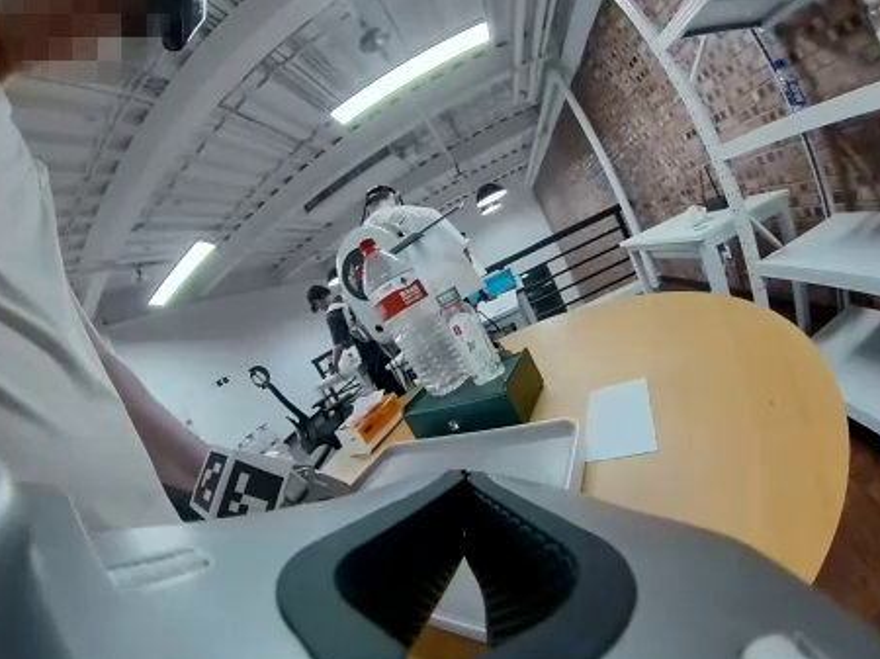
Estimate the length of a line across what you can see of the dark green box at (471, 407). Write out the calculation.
Real span ≈ 25.9 cm
Endpoints: (413, 434), (540, 377)
Span in the image = √((540 − 413)² + (434 − 377)²) = 139 px
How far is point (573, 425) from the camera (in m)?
0.350
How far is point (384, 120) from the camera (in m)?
2.573
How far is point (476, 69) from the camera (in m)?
2.386
